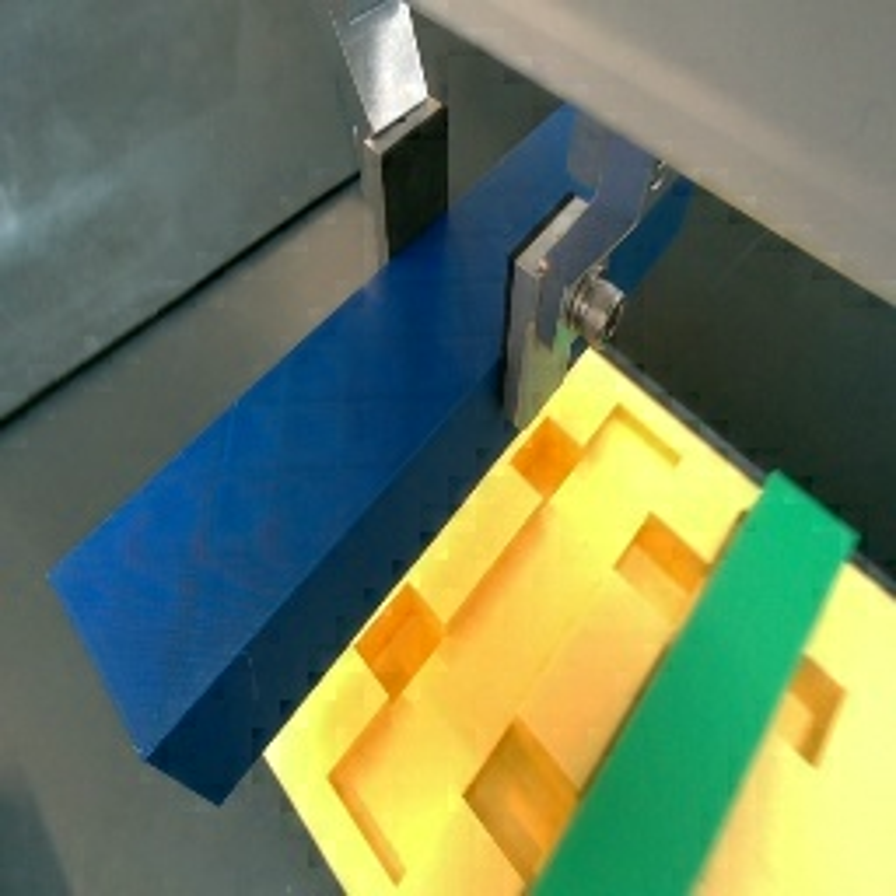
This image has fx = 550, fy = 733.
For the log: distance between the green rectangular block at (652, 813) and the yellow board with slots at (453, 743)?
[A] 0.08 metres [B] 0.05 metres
A

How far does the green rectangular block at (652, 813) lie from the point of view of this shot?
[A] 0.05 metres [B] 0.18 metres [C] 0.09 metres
B

